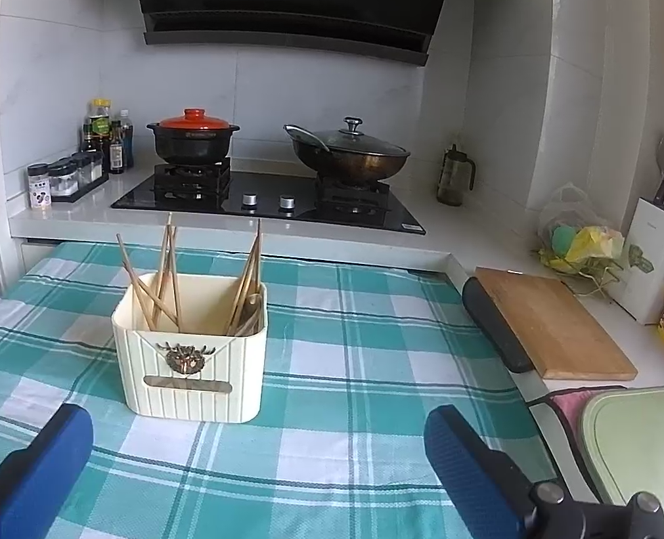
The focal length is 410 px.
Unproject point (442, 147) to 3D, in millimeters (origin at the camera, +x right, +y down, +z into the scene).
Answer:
(397, -423, 1338)

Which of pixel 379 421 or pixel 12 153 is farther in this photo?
pixel 12 153

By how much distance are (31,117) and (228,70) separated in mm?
640

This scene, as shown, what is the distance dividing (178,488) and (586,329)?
0.66 metres

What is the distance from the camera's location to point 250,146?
1.29m

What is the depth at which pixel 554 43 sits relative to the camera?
0.76m

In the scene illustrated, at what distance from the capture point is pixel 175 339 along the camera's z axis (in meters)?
0.36

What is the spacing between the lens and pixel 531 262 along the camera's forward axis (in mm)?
897

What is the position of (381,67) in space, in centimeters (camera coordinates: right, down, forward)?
(18.8, -66.1, 121.4)

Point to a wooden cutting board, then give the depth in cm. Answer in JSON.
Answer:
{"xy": [553, 325], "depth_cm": 58.8}

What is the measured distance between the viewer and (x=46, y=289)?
23.20 inches

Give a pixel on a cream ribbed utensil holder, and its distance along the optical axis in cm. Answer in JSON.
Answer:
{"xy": [192, 365], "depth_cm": 37.8}

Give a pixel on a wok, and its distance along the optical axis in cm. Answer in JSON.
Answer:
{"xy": [350, 154], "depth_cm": 92.8}

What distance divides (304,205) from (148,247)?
15.68 inches

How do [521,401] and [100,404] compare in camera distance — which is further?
[521,401]

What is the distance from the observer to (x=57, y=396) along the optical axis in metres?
0.39

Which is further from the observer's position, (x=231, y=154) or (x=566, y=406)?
(x=231, y=154)

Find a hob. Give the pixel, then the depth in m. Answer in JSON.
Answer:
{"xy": [265, 200], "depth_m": 0.996}

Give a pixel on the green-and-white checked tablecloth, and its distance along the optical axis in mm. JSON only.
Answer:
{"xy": [265, 503], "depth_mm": 340}

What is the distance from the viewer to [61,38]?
805 millimetres

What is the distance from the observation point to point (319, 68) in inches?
47.16

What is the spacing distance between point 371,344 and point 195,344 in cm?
31.2

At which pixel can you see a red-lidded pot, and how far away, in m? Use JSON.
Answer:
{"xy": [192, 138], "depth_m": 0.931}
